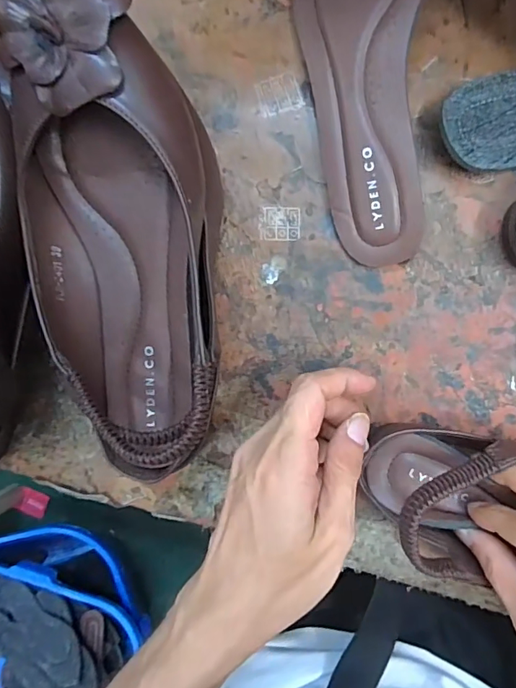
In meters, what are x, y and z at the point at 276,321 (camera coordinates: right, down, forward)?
(0.014, -0.015, 0.309)

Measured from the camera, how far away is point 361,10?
0.264m

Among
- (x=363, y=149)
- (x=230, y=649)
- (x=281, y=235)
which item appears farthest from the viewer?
(x=281, y=235)

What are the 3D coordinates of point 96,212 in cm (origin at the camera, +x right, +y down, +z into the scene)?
(-8.5, -7.2, 27.5)

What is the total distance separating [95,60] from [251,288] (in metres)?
0.141

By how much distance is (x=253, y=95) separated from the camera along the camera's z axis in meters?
0.298

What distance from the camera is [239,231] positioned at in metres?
0.307

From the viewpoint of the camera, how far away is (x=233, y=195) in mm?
306

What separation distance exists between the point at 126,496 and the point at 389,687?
239 millimetres

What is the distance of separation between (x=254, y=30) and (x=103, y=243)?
0.159 m

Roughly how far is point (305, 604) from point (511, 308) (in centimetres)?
21.0

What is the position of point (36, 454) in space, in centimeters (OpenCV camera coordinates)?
(-14.1, 7.2, 34.0)

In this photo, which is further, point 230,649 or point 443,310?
point 443,310

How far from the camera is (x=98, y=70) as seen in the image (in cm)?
22.5

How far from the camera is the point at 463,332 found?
11.44 inches

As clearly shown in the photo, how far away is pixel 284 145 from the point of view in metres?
0.297

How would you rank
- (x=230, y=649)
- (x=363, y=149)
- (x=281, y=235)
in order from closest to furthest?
1. (x=230, y=649)
2. (x=363, y=149)
3. (x=281, y=235)

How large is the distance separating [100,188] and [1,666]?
1213 mm

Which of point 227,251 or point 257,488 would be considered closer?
point 257,488

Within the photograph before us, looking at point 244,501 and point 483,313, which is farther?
point 483,313

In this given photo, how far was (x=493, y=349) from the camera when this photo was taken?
0.289 meters

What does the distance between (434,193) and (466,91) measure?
2.27 inches

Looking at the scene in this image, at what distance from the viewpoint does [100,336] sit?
285 mm
